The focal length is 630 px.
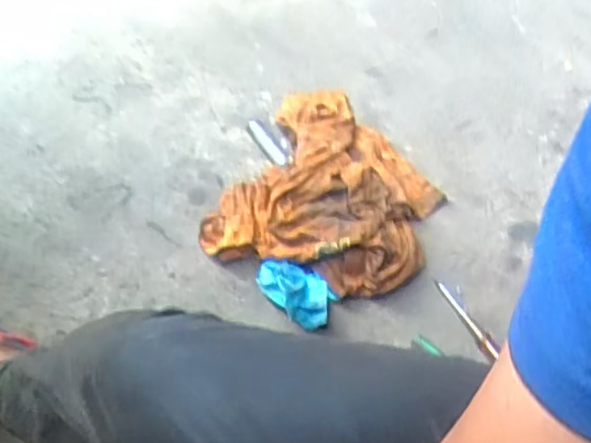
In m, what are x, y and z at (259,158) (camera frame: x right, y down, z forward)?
(-0.056, -0.098, 0.984)

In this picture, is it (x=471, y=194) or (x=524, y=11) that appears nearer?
(x=471, y=194)

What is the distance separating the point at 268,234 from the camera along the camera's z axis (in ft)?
2.877

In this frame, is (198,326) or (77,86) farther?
(77,86)

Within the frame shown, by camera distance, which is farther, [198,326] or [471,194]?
[471,194]

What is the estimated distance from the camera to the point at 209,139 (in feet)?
3.299

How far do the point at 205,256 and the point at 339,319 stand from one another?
20.6 centimetres

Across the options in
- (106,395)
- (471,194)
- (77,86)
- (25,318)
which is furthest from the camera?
(77,86)

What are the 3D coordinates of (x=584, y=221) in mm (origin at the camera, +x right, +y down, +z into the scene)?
(117, 0, 250)

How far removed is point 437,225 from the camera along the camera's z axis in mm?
923

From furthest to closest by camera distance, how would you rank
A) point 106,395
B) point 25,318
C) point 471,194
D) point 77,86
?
point 77,86 → point 471,194 → point 25,318 → point 106,395

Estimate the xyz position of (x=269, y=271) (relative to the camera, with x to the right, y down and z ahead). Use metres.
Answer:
(-0.035, 0.067, 0.859)

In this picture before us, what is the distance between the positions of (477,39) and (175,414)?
3.168 ft

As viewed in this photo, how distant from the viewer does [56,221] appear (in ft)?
3.099

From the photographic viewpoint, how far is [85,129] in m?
1.028

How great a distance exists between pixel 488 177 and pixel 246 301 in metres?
0.425

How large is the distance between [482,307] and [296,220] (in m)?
0.284

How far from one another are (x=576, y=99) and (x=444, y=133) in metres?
0.274

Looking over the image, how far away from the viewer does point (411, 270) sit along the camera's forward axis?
2.837ft

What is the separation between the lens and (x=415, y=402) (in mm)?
405

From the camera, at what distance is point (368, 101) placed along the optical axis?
3.585 ft

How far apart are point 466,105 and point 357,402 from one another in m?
0.762

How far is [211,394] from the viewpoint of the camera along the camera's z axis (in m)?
0.385
